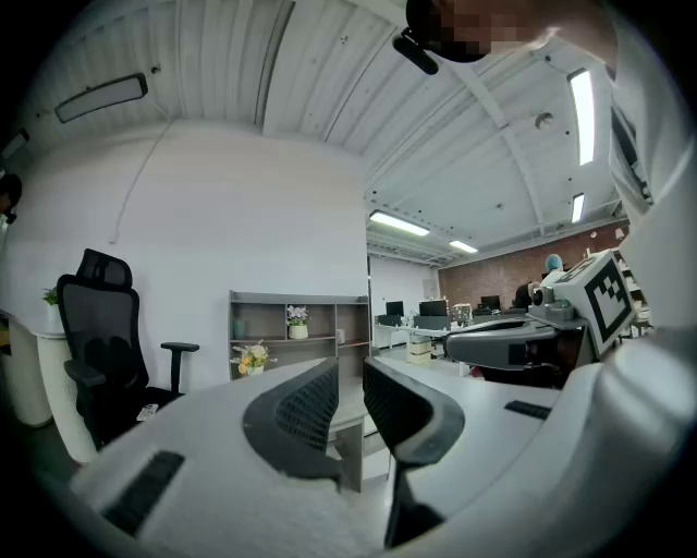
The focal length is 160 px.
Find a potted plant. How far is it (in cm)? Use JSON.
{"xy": [298, 316], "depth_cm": 87.7}
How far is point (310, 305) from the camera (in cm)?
107.4
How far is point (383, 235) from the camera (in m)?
3.566
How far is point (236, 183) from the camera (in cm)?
95.5
